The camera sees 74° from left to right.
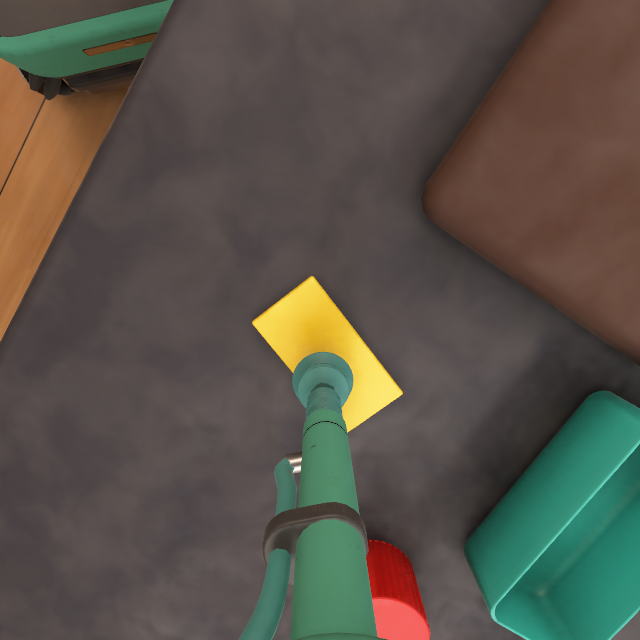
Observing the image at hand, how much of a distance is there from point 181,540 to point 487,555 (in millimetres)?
193

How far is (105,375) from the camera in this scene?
0.837ft

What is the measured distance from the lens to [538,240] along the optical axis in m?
0.211

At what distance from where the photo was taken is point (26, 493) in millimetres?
272

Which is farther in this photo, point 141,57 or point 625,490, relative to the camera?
point 141,57

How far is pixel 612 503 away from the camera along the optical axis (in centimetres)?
27.3

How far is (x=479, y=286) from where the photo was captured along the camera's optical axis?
24.4 cm

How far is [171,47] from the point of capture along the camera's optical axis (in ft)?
0.712

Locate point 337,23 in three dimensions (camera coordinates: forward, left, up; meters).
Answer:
(0.215, -0.009, 0.150)

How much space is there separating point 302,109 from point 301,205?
49mm

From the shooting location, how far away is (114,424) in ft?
0.860

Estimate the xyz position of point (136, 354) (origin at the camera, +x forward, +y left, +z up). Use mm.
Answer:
(252, 109, -20)

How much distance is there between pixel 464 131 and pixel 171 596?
0.339 metres

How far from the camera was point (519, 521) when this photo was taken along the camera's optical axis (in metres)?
0.248

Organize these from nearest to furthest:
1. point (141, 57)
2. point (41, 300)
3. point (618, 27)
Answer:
1. point (618, 27)
2. point (41, 300)
3. point (141, 57)

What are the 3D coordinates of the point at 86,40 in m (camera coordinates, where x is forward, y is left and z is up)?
(0.635, 0.349, 0.417)

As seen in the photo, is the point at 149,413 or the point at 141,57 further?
the point at 141,57

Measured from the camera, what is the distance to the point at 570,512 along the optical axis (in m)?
0.222

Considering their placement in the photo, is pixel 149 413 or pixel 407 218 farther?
pixel 149 413

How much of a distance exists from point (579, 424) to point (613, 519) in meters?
0.078

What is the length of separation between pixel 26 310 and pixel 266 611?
0.759 feet

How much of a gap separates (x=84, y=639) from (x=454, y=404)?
0.303m

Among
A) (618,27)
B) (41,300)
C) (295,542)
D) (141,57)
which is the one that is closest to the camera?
(295,542)
